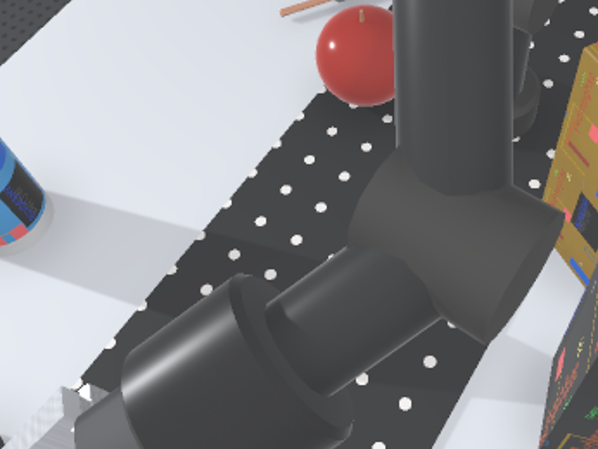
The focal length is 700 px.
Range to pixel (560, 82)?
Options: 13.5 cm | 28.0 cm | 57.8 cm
57.8 cm
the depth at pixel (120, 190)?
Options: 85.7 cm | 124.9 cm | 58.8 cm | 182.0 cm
58.8 cm
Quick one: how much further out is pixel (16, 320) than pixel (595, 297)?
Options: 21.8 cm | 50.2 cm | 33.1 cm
21.8 cm
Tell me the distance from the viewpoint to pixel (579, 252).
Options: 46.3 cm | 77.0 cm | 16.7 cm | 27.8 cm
46.3 cm
